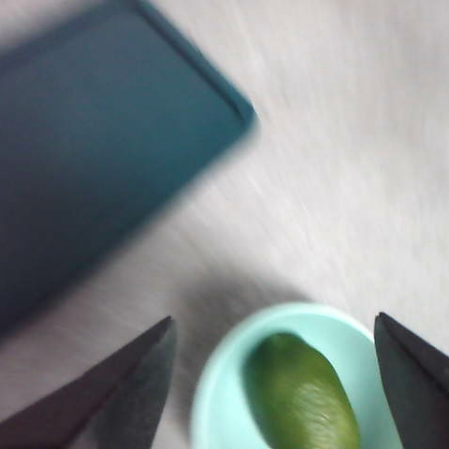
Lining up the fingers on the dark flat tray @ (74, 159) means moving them 136 mm left and 12 mm up.
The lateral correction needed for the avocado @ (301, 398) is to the right.
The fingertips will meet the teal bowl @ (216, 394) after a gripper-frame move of 38 mm left, 114 mm down and 99 mm forward.
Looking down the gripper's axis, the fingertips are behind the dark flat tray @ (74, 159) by 176 mm.
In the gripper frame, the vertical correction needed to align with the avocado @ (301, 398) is 96 mm down.
